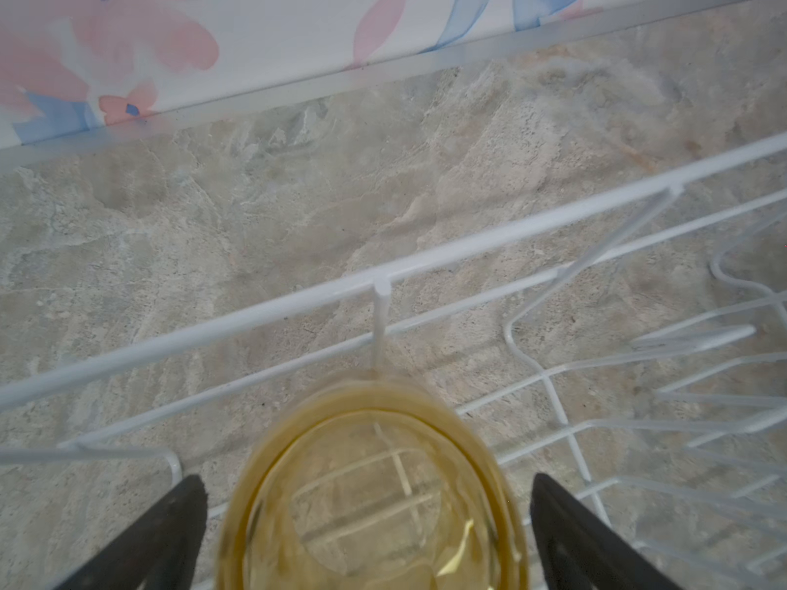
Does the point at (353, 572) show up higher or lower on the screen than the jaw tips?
In the image, the point at (353, 572) appears lower than the jaw tips.
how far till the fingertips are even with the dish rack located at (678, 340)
10.5 centimetres ahead.
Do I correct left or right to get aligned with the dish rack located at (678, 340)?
It's right for the dish rack located at (678, 340).
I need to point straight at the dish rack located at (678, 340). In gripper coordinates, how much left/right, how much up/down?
Shift 19.0 centimetres to the right and 2.0 centimetres down.
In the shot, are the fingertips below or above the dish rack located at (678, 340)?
In the shot, the fingertips are below the dish rack located at (678, 340).
